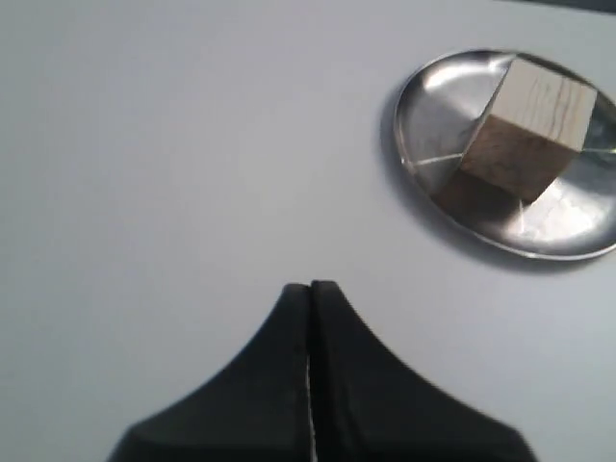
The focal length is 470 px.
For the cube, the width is 8.0 cm.
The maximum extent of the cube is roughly 11.2 cm.
